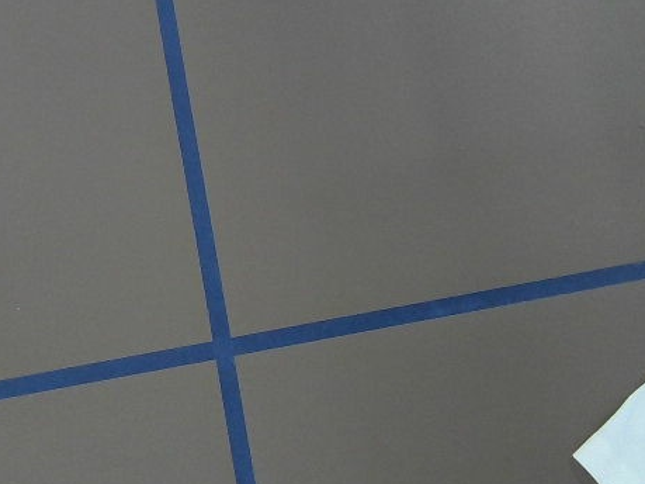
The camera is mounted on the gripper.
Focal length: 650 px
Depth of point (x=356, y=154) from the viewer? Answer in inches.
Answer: Its depth is about 14.6 in.
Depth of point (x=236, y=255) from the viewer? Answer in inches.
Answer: Its depth is about 14.2 in.
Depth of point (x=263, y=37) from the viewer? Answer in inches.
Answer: Its depth is about 14.7 in.
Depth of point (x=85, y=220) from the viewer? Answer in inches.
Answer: Its depth is about 14.0 in.
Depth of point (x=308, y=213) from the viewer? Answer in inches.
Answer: Its depth is about 14.4 in.
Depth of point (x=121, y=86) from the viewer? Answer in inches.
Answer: Its depth is about 14.3 in.
